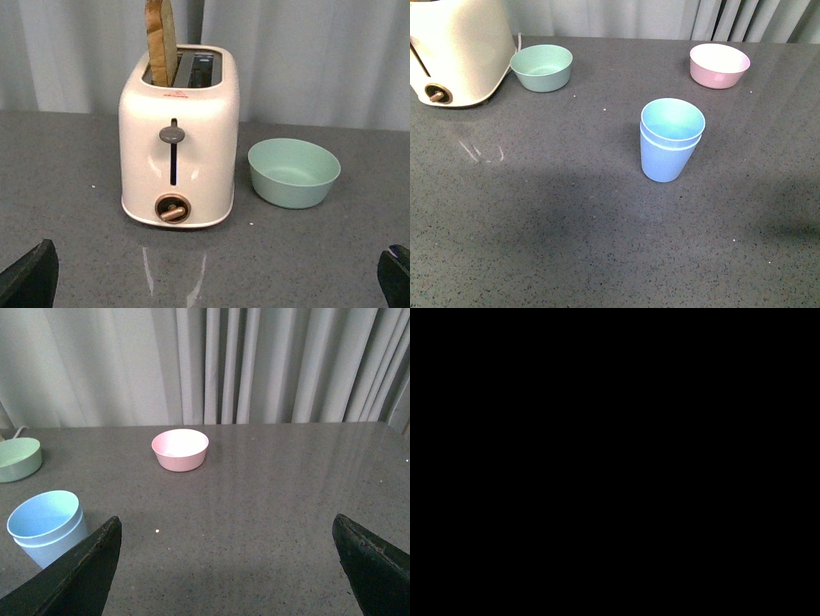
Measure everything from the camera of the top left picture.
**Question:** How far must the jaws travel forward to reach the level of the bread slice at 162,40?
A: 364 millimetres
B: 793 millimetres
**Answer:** A

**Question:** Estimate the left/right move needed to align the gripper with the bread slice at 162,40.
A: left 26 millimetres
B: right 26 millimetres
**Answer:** A

